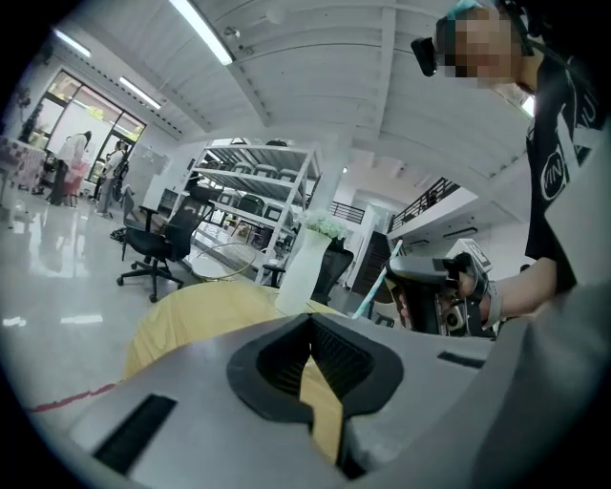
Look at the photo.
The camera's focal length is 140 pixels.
Operator: Does the spot at pixel <365, 239> appear deeper in the image than the spot at pixel <404, 271>?
A) No
B) Yes
Robot: B) Yes
Operator: Find the depth of the spot at pixel <387, 205>.
A) 23 ft
B) 12 ft
Robot: A) 23 ft
Operator: From the camera, how far is the spot at pixel <314, 194>?
A) 6 ft
B) 3 ft
Robot: A) 6 ft
Operator: quick q: the spot at pixel <420, 241> farther from cam than the spot at pixel <325, 255>?
A) Yes
B) No
Robot: A) Yes
Operator: How much distance lies between the spot at pixel <404, 271> and the spot at pixel <314, 194>, point to point?
A) 10 ft
B) 6 ft
Robot: B) 6 ft
Operator: So how far away from us is the spot at pixel <326, 265> in this picture?
A) 4 ft
B) 9 ft
Robot: A) 4 ft
